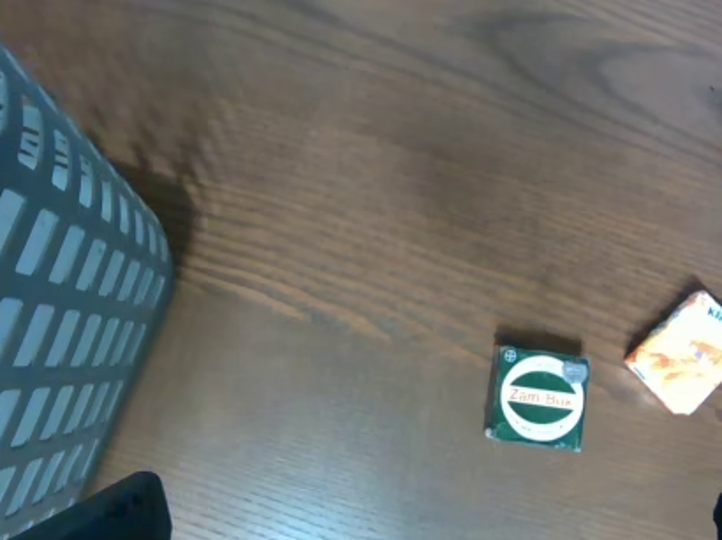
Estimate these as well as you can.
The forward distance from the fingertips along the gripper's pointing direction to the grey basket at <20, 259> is 12 cm.
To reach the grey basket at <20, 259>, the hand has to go left.
